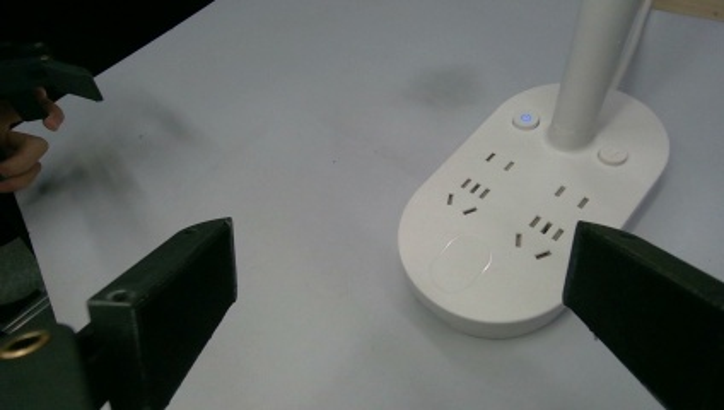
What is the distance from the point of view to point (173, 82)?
0.43 meters

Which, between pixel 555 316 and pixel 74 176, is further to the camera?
pixel 74 176

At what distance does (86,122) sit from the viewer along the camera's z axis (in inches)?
17.10

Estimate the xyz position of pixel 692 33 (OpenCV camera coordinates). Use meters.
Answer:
(0.245, -0.127, 0.272)

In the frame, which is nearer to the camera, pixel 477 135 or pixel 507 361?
pixel 507 361

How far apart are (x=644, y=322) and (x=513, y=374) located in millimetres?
128

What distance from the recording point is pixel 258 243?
0.885 ft

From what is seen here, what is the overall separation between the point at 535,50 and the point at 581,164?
5.88 inches

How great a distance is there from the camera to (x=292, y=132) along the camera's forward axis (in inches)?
12.89

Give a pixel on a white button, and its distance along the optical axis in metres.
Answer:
[613,156], 0.200 metres

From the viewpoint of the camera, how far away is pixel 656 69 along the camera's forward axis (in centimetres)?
26.4

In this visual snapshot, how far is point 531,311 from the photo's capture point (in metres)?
0.17

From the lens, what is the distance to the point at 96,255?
1.005 ft

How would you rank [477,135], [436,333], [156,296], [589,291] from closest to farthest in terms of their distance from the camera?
[156,296] < [589,291] < [436,333] < [477,135]

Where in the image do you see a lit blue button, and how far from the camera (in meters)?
(526, 120), 0.229 meters

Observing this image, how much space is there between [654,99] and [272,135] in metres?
0.29

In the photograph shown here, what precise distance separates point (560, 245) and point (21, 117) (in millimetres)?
413

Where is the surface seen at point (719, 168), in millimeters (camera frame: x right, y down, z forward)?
(209, -22, 214)

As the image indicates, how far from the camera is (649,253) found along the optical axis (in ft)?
0.25
